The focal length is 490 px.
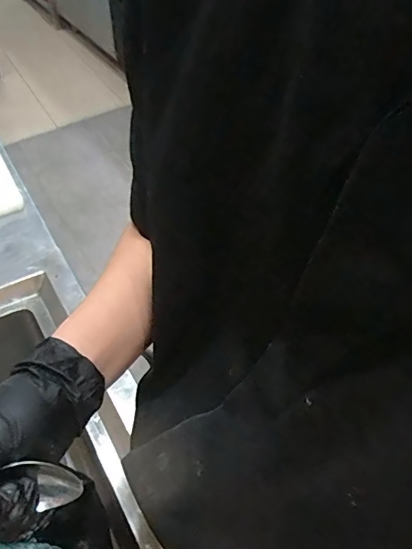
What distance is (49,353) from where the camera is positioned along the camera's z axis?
1.041 feet

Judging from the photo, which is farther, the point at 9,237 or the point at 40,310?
the point at 9,237

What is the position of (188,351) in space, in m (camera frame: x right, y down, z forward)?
(-0.014, 0.057, 0.354)

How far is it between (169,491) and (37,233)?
621 millimetres

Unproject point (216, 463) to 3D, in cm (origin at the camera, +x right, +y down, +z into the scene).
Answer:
(0.6, 11.0, 27.8)

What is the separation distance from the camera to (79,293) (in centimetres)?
69.4

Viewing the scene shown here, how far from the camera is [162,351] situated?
38.6cm

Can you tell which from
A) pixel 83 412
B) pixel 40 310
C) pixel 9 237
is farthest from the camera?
pixel 9 237

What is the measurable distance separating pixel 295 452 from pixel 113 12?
2.759 metres

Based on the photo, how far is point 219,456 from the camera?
0.917ft

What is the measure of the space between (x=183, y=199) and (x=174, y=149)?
29mm

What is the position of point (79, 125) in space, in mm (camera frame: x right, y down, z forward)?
(-649, -745, 2492)

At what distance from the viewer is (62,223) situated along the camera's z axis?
79.86 inches

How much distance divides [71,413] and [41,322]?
16.84 inches

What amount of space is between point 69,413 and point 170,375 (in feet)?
0.340

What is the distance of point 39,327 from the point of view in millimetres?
701

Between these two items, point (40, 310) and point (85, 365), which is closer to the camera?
point (85, 365)

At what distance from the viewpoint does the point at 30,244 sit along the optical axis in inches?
31.40

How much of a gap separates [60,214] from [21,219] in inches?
48.48

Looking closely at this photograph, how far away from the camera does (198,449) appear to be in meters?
0.293

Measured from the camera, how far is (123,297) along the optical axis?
1.198 ft

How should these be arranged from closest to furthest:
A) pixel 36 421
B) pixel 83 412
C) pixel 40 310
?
1. pixel 36 421
2. pixel 83 412
3. pixel 40 310

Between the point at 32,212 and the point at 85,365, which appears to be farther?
the point at 32,212
